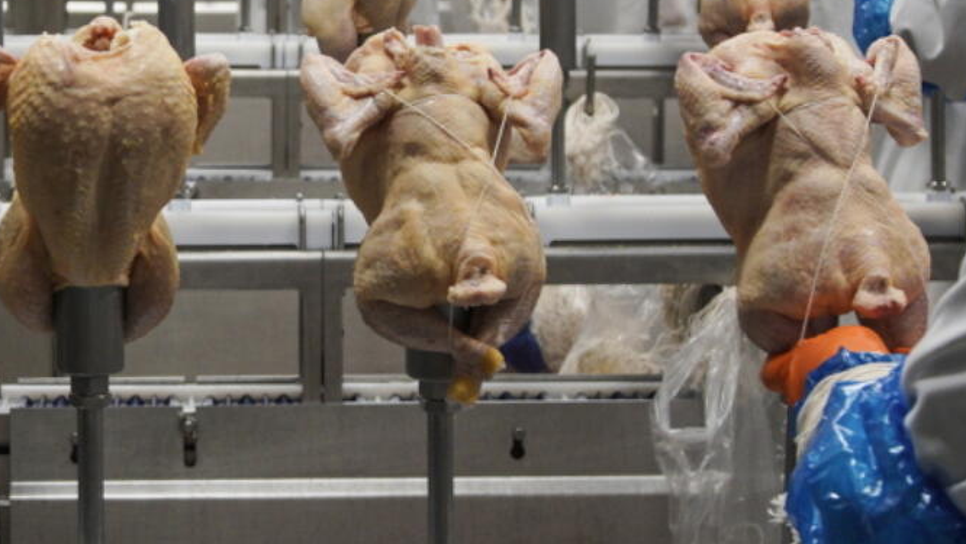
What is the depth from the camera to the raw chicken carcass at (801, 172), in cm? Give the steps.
Opposite edges: (769, 27), (769, 355)
Actual size across the view ≈ 29.4 cm
Apparent size = 355 - 27 = 328 px
Focal length ≈ 2240 px
Depth = focal length * actual size / apparent size = 2240 * 29.4 / 328 = 200.8 cm
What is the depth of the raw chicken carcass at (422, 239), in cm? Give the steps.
Opposite edges: (457, 44), (457, 402)
Actual size across the view ≈ 31.4 cm
Apparent size = 402 - 44 = 358 px
Depth = focal length * actual size / apparent size = 2240 * 31.4 / 358 = 196.5 cm
